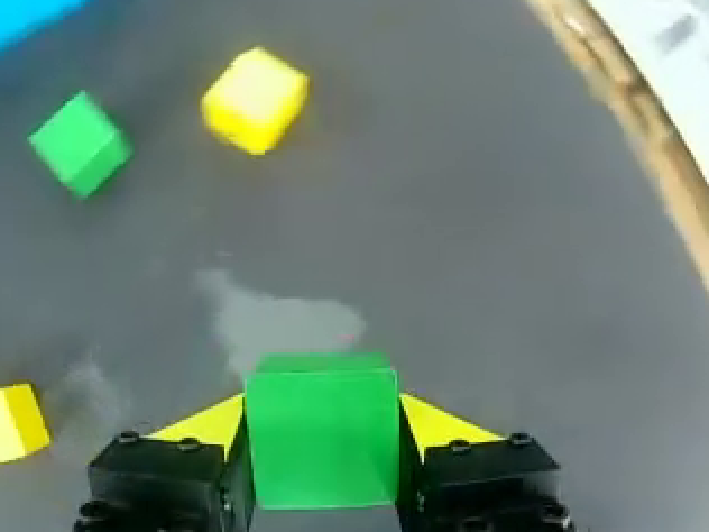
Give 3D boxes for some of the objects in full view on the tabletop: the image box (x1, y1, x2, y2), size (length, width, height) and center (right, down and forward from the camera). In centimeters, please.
yellow cube: [202, 47, 310, 155]; [4.0, 3.7, 2.5]; [-4.6, -7.4, 20.7] cm

